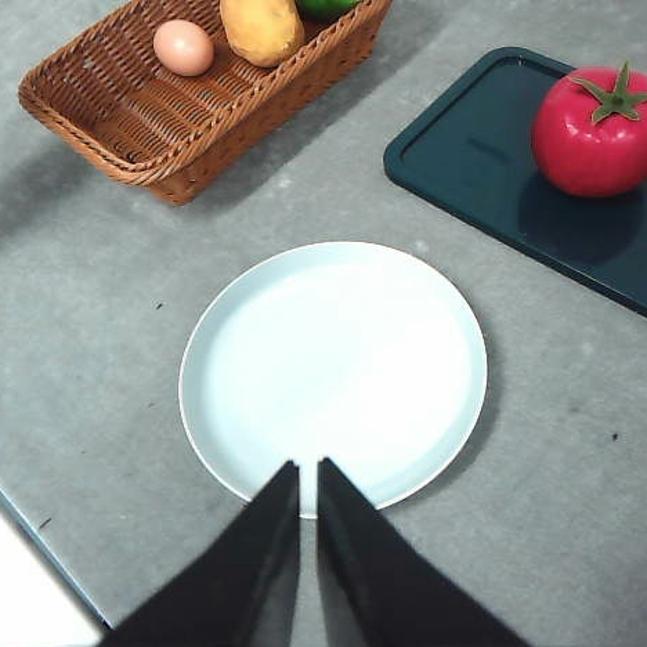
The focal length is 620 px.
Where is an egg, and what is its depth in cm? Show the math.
Location: (184, 49)
Edge pixels: (164, 66), (201, 29)
Size in the image = sqrt((201 - 164)^2 + (66 - 29)^2) = 52 px
Real size: about 4.4 cm
Depth = focal length * real size / size in the image = 620 * 4.4 / 52 = 52.5 cm
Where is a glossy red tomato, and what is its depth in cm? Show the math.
Location: (602, 132)
Edge pixels: (603, 67), (603, 197)
Size in the image = 197 - 67 = 130 px
Real size: about 7.8 cm
Depth = focal length * real size / size in the image = 620 * 7.8 / 130 = 37.2 cm
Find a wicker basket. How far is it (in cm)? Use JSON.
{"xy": [129, 126], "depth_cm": 54.0}
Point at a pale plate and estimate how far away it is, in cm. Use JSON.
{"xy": [267, 318], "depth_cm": 41.6}
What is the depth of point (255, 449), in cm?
37.0
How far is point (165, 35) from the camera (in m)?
0.523
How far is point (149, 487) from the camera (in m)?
0.374
